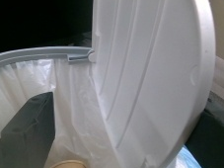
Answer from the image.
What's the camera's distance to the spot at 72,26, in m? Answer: About 1.650 m from the camera.
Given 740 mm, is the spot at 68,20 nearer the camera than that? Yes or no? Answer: No.
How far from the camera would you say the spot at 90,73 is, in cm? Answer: Maybe 25.9 cm.
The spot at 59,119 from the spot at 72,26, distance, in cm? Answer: About 147.8 cm, straight-line.
